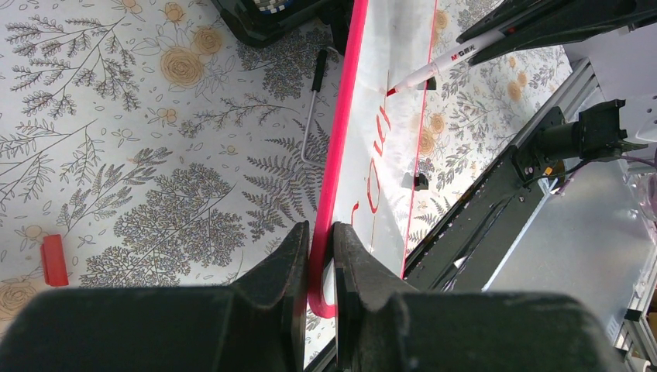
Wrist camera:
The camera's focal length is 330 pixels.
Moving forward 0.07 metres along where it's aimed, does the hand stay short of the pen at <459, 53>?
yes
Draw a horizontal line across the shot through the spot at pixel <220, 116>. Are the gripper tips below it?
Yes.
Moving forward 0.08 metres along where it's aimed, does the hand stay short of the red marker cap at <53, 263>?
no
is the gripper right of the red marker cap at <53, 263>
yes
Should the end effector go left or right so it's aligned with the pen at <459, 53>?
The pen at <459, 53>? right.
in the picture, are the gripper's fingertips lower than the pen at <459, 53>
Yes.
